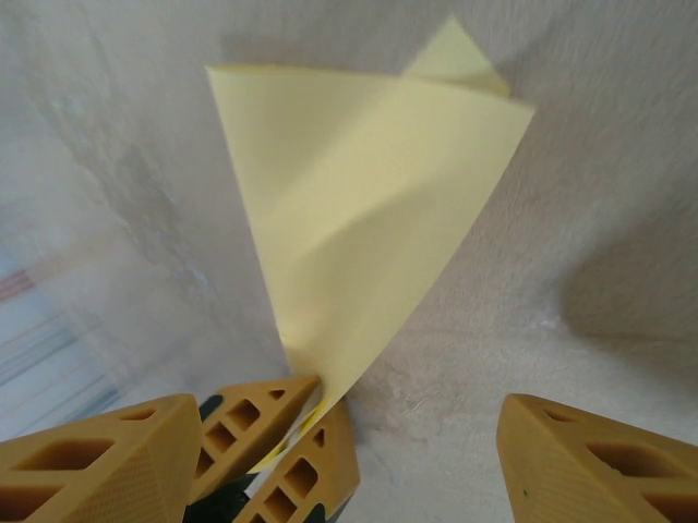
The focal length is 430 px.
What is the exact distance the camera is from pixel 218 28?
116 mm

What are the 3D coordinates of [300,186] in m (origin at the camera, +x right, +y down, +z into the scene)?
(-0.014, -0.022, 0.129)

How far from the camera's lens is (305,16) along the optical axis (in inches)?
3.82

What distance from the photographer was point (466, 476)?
0.152m

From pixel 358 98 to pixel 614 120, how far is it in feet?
0.173

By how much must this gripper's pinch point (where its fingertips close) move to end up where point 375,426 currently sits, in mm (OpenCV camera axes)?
(11, 35, 82)

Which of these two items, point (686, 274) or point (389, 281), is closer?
point (686, 274)

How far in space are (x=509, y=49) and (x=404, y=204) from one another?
0.042m

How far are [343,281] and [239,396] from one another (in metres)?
0.072

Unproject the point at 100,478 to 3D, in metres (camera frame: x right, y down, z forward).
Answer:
(-0.035, 0.031, 0.061)

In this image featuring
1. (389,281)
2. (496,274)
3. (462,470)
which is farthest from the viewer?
(462,470)

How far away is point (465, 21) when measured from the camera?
7.6 cm

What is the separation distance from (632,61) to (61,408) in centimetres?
77.2

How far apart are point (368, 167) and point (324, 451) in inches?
4.32

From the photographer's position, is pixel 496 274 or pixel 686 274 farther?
pixel 496 274

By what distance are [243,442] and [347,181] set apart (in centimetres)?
10.4

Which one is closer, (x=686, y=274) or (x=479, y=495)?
(x=686, y=274)

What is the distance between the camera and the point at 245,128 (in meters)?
0.131

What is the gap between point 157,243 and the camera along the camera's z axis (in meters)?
0.226

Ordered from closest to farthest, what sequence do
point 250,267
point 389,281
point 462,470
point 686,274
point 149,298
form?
point 686,274
point 389,281
point 462,470
point 250,267
point 149,298

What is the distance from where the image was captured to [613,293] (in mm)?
84

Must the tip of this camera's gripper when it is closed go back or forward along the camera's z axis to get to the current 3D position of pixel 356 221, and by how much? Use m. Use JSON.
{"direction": "forward", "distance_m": 0.027}

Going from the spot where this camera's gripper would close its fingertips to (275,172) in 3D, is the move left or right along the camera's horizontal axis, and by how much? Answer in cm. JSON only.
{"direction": "left", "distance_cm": 2.3}

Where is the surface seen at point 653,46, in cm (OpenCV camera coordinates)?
(4.5, -3.1, 6.2)

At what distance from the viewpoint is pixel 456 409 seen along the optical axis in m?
0.136

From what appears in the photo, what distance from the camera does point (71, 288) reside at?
457 millimetres

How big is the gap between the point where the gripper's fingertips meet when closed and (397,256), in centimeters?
4.4
